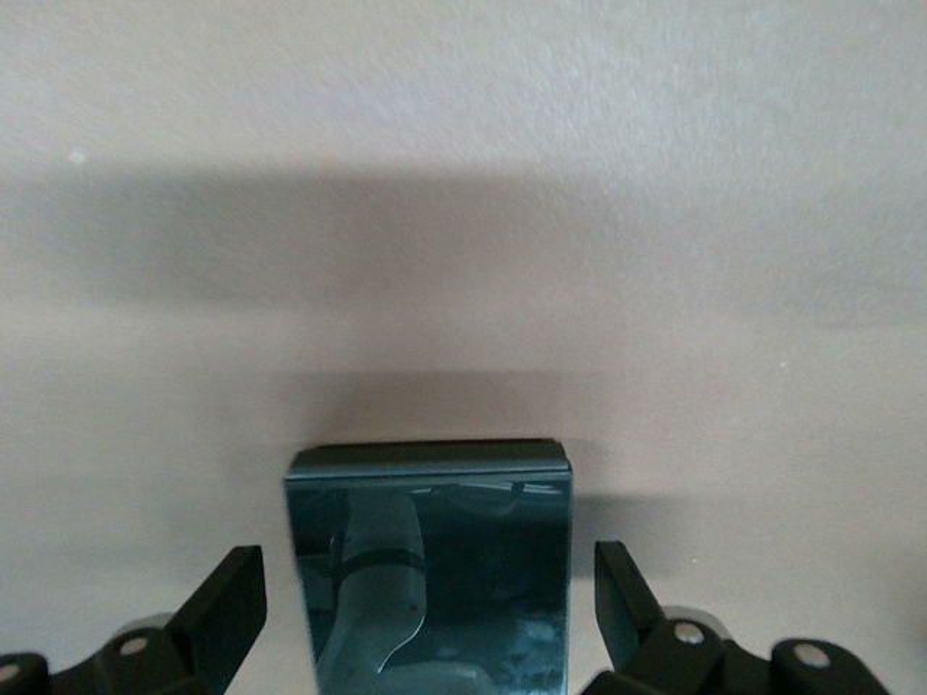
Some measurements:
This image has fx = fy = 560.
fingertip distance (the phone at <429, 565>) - 0.026 meters.
